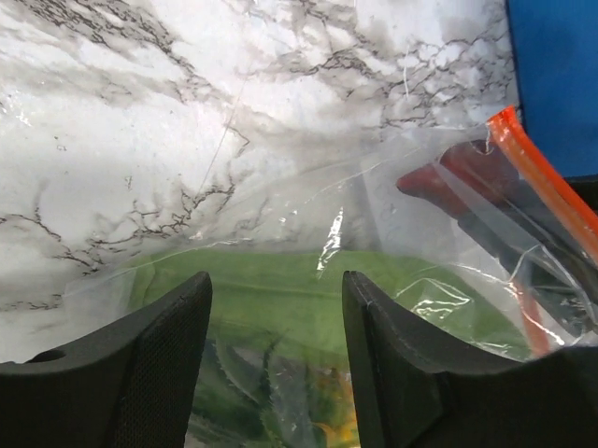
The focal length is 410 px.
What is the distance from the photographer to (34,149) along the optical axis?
6.70 inches

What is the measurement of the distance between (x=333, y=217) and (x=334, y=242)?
1.7 cm

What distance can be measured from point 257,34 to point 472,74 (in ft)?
0.688

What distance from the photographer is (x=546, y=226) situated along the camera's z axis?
0.197 metres

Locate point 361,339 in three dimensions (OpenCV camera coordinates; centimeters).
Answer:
(1.9, 3.5, 12.2)

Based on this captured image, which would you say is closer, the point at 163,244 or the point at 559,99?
the point at 163,244

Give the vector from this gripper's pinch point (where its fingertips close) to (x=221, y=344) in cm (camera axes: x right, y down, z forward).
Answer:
(-3.1, 4.1, 5.5)

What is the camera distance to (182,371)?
0.360 feet

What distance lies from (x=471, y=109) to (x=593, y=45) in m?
0.096

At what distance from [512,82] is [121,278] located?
0.379 meters

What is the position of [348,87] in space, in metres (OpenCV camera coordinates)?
(0.032, -0.090, 0.266)

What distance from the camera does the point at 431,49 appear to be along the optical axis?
309 mm

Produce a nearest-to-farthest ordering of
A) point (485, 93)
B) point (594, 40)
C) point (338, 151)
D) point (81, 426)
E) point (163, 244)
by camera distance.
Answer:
point (81, 426)
point (163, 244)
point (338, 151)
point (594, 40)
point (485, 93)

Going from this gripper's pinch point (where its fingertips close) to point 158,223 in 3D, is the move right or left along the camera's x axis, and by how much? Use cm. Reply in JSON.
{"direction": "left", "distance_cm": 6.3}

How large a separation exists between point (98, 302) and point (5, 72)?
0.107 metres

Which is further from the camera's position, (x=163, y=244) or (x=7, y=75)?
(x=163, y=244)

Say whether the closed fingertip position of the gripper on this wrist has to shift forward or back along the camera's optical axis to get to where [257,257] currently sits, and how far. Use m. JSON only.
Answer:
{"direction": "forward", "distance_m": 0.077}

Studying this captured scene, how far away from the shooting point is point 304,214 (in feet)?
0.851

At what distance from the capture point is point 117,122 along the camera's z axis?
188 millimetres

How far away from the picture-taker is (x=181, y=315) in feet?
0.357

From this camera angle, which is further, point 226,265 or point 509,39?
point 509,39

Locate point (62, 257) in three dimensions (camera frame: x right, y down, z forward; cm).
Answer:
(-10.8, 1.5, 18.2)

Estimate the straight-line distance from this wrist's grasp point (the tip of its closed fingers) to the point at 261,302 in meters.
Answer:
0.068

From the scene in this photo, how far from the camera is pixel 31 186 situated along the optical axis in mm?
171

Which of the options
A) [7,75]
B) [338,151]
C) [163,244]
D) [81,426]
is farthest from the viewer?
[338,151]

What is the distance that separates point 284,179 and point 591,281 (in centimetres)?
16.7

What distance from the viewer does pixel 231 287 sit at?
21.1 centimetres
